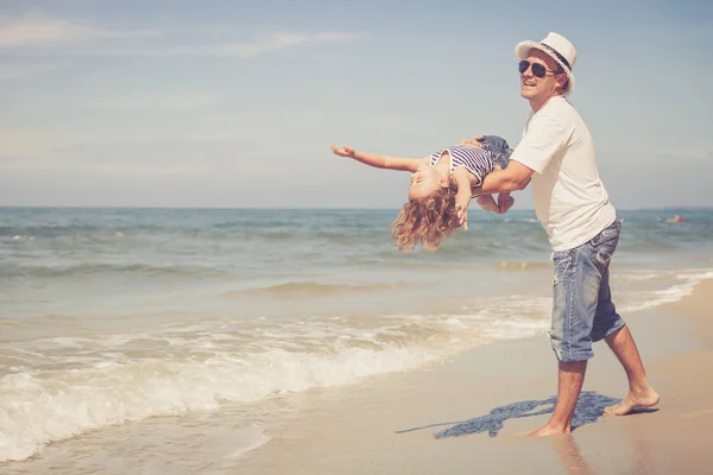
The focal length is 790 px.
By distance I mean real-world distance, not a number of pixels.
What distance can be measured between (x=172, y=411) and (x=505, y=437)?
7.79ft

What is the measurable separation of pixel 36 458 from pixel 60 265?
1264 cm

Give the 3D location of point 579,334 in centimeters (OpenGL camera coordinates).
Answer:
(114, -50, -405)

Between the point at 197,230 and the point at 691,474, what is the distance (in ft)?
103

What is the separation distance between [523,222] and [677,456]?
47.9 meters

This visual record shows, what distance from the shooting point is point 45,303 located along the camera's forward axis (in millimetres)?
10938

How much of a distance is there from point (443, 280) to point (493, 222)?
119 ft

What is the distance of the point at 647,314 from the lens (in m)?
9.59

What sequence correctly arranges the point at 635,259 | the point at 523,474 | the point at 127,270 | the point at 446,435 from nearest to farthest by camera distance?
1. the point at 523,474
2. the point at 446,435
3. the point at 127,270
4. the point at 635,259

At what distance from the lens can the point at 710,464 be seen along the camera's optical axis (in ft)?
11.8

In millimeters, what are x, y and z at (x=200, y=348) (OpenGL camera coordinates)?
(-1437, -1021, -7273)

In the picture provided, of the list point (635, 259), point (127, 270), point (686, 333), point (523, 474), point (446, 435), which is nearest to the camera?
point (523, 474)

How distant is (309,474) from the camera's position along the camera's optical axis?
398cm

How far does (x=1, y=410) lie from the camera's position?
5180mm

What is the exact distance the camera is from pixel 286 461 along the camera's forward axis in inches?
167

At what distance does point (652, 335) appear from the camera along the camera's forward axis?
7.93 meters

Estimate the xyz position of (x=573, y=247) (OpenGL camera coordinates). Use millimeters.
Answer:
(1095, -51, -3994)

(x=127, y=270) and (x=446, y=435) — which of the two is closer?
(x=446, y=435)

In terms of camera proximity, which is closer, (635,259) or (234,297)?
(234,297)

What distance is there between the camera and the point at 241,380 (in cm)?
614

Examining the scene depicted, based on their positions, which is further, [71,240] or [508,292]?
[71,240]

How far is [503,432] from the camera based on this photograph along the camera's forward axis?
14.8ft

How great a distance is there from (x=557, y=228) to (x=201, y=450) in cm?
236
